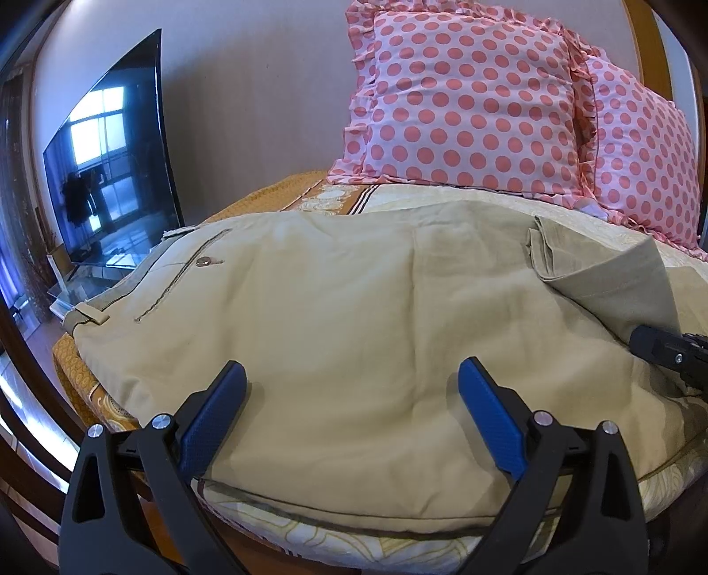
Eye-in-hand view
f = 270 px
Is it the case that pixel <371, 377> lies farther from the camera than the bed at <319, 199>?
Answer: no
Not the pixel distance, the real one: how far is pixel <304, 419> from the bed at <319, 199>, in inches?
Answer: 13.3 in
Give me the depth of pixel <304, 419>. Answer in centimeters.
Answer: 8.8 cm
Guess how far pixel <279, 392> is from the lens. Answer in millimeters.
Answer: 100 mm
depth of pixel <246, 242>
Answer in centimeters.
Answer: 20.3 cm
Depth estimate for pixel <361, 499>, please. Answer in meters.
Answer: 0.060 m
